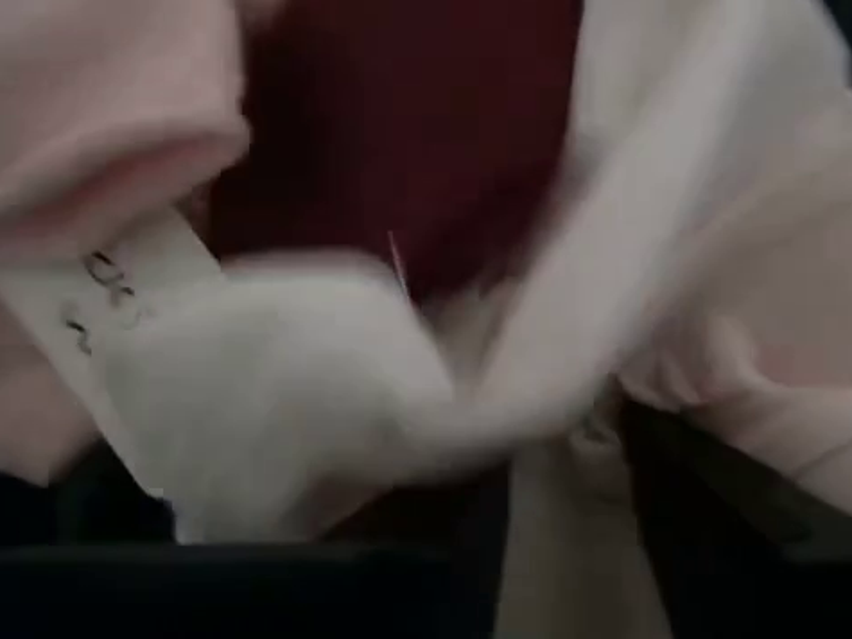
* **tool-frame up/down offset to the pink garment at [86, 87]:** up 5.9cm
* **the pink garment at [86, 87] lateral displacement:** left 7.6cm
